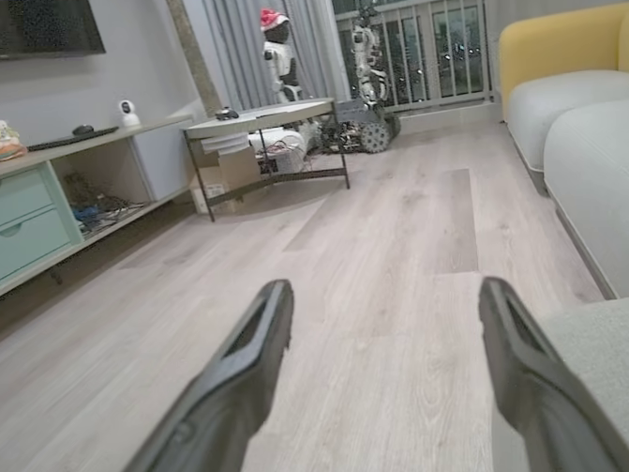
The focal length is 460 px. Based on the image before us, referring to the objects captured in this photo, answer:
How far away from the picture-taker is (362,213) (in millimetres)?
2059

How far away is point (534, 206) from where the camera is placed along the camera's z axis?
167.2 cm

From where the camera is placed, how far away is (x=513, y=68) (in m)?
2.614

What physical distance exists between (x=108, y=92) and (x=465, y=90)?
8.757ft

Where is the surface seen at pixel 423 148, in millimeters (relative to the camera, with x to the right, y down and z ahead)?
(735, -586, 3081)

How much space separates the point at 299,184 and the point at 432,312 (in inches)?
70.55

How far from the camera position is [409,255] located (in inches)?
60.36

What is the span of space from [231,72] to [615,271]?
350.4 cm

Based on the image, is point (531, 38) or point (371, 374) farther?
point (531, 38)

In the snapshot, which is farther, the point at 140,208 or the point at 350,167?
the point at 350,167

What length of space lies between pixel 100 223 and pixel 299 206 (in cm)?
87.6

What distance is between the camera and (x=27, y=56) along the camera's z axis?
2.140 metres

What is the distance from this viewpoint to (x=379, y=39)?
3.411 meters

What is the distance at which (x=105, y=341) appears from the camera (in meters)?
1.500

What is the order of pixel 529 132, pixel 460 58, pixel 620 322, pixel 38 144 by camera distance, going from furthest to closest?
1. pixel 460 58
2. pixel 38 144
3. pixel 529 132
4. pixel 620 322

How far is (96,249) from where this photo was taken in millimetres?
2518

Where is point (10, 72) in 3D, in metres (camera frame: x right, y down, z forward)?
(-1.283, -0.697, 2.140)

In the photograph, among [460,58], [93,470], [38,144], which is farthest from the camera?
[460,58]

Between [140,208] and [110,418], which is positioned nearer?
[110,418]

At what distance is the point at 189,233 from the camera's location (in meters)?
2.408

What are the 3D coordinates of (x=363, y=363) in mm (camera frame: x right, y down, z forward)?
(112, 288, 1058)

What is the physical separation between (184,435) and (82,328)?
5.643 ft

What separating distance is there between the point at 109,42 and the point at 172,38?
59.3 cm
